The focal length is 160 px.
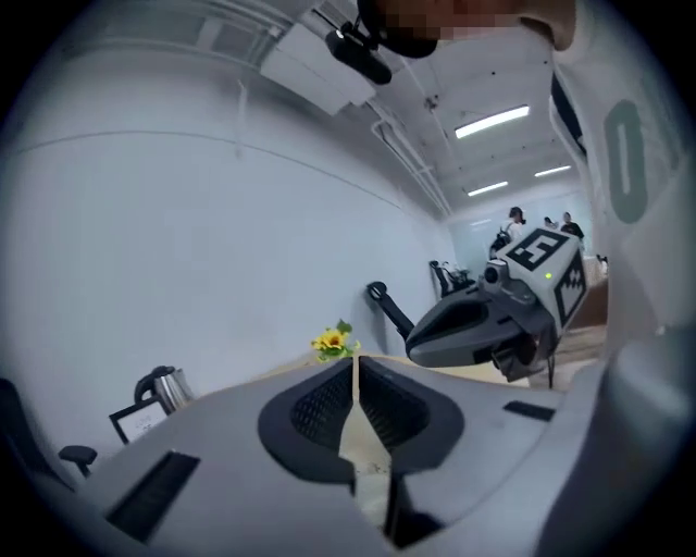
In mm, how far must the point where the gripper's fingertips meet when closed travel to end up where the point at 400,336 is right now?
1814

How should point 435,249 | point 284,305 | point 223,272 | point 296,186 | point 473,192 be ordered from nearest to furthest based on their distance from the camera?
point 223,272 → point 284,305 → point 296,186 → point 435,249 → point 473,192

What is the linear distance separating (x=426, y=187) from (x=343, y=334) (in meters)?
3.879

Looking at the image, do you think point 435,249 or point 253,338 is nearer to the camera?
point 253,338

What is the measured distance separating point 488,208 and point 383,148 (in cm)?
426.9

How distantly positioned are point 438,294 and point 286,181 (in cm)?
326.5

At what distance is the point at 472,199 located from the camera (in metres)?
4.168

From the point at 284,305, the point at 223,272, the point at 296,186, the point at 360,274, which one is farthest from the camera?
the point at 360,274

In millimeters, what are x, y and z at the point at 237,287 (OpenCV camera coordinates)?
(-567, 48, 729)

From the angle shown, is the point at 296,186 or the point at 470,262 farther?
the point at 470,262

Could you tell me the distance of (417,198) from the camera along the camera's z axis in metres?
3.555

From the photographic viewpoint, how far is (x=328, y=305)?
112.7 cm

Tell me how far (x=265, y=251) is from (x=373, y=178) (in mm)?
1945

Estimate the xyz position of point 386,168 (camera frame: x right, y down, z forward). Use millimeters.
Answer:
(651, -2014, 2640)

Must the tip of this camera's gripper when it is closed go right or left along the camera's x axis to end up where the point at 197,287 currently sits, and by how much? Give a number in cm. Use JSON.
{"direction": "left", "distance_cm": 70.6}

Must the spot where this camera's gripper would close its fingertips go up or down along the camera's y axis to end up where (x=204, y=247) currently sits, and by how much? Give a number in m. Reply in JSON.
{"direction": "up", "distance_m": 0.203}

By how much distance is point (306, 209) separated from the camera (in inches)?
45.46

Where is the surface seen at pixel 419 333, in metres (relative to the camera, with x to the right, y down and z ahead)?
(0.070, 0.057, 0.157)

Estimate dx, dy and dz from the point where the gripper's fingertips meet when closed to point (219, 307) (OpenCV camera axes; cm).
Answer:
(-62.6, 8.3, 53.6)

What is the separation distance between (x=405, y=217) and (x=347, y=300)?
6.733 feet

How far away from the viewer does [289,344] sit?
33.95 inches

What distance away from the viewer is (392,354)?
1.546 m

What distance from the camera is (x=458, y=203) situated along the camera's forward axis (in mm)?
4489

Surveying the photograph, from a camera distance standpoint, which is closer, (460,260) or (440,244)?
(440,244)

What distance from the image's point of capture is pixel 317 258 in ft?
3.732

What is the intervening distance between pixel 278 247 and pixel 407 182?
3.632 metres

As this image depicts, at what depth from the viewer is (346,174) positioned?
165.9cm
